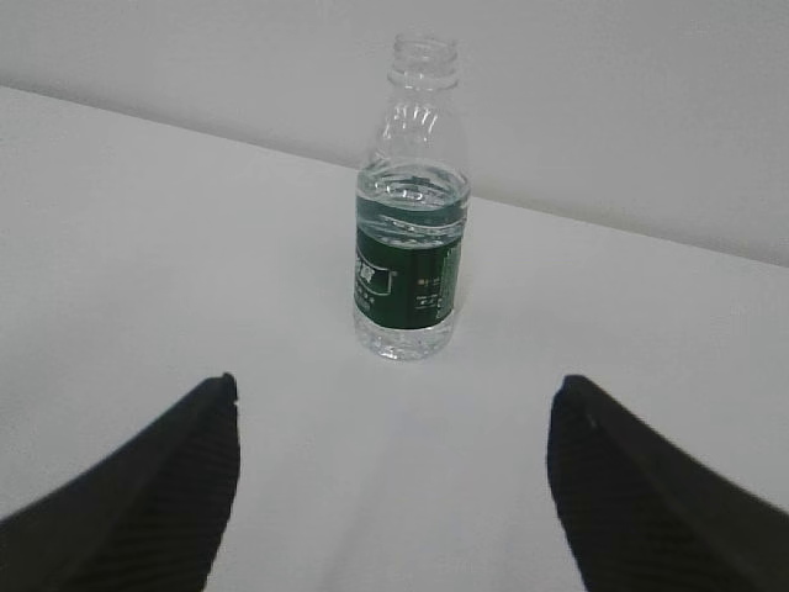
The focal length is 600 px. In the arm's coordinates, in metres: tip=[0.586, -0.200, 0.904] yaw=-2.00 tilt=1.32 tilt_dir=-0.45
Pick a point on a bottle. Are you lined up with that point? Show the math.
Bottle: pixel (409, 204)
Spot straight below the gripper: below the picture
Offset right in the picture ≈ 0.017 m
Offset up in the picture ≈ 0.176 m
Picture right, in the arm's axes = (cos(yaw), sin(yaw)) = (cos(-2.00), sin(-2.00)) = (-0.416, -0.909)
Picture up, in the arm's axes = (-sin(yaw), cos(yaw)) = (0.909, -0.416)
Move = offset right × picture right + offset up × picture up = 0.017 × (-0.416, -0.909) + 0.176 × (0.909, -0.416) = (0.153, -0.089) m
Goal = tip + move = (0.586, -0.200) + (0.153, -0.089) = (0.739, -0.289) m
Length of the move = √(0.153² + (-0.089)²) = 0.177 m
Lined up (within 0.02 m)? 0.177 ≥ 0.02, so no
